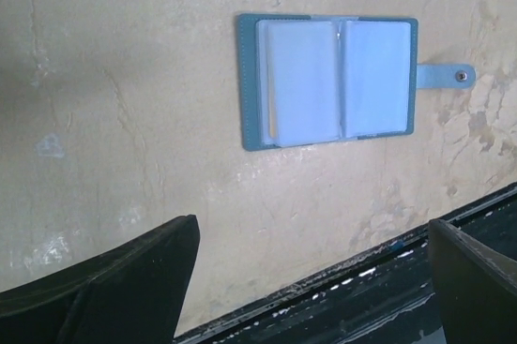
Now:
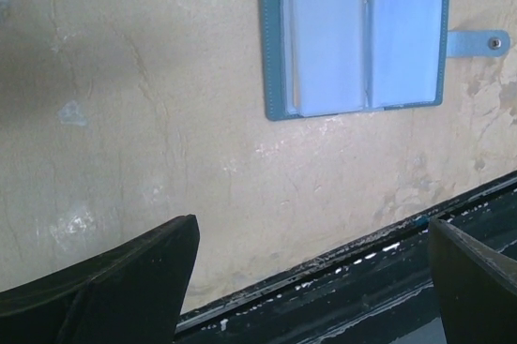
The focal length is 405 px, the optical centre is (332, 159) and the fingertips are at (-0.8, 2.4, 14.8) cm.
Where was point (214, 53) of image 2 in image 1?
[192, 87]
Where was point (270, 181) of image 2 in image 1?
[247, 209]
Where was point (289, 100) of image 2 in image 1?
[265, 131]
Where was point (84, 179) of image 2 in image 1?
[61, 210]
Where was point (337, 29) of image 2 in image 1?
[311, 64]
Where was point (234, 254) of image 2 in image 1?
[211, 282]
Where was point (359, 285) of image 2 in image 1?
[337, 311]
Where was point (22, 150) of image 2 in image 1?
out of view
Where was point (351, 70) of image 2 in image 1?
[325, 102]
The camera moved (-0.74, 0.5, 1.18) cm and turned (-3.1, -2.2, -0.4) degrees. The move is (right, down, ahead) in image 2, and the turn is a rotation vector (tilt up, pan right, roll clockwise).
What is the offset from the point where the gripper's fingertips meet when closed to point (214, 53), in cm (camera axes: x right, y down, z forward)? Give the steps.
In image 1: (192, 87)
Lens distortion: small
Without the rotation = (192, 87) rotated by (3.1, 2.2, 0.4) degrees = (208, 64)
Parallax in y = 64 − 53 = 11 px
Pixels from centre = 64 − 159 = -95 px
Depth = (focal length × move down − pixels from centre × move ahead) ÷ parallax = (405 × 0.5 − (-95) × 1.18) ÷ 11 = (202.5 − (-112.1)) ÷ 11 = 314.6 ÷ 11 = 28.6 cm
Right of the camera = (x − centre x) × depth ÷ focal length = (214 − 332) × 28.6 ÷ 405 = -8.3 cm
Down from the camera = (y − centre y) × depth ÷ focal length = (53 − 159) × 28.6 ÷ 405 = -7.5 cm
Offset = (right, down, depth) − fingertips = (-8.3, -7.5, 28.6) − (-0.8, 2.4, 14.8) = (-7.5, -9.9, 13.8) cm
Between the fingers? no
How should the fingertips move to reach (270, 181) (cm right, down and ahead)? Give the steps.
In image 1: (247, 209)
Lens distortion: small
Without the rotation = (247, 209) rotated by (3.1, 2.2, 0.4) degrees = (263, 186)
Parallax in x = 263 − 270 = -7 px, too small to triangulate
Depth by eye ≈ 32.9 cm
Right of the camera = (x − centre x) × depth ÷ focal length = (270 − 332) × 32.9 ÷ 405 = -5.0 cm
Down from the camera = (y − centre y) × depth ÷ focal length = (181 − 159) × 32.9 ÷ 405 = 1.8 cm
Offset = (right, down, depth) − fingertips = (-5.0, 1.8, 32.9) − (-0.8, 2.4, 14.8) = (-4.2, -0.6, 18.1) cm
Between the fingers? no
